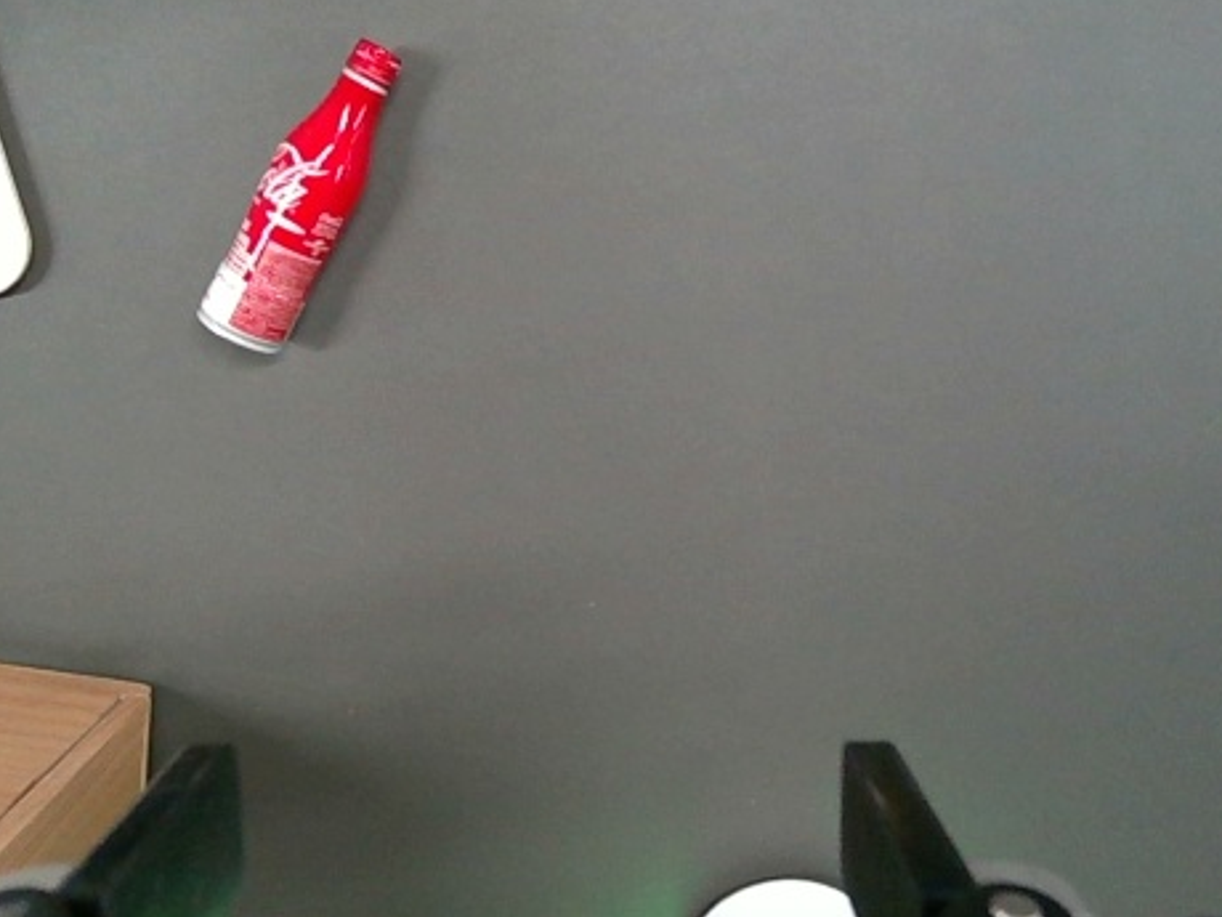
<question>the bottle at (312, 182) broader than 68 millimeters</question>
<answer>no</answer>
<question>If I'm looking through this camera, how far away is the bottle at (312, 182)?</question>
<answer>I'd estimate 22.5 inches.</answer>
